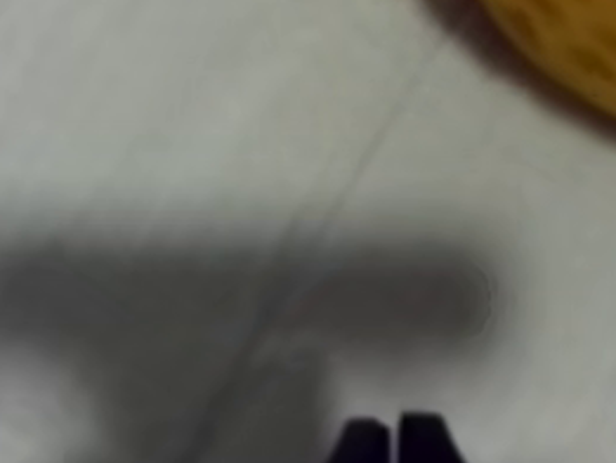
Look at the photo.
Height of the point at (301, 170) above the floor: 0.0 centimeters.
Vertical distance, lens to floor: 24.1 centimeters.
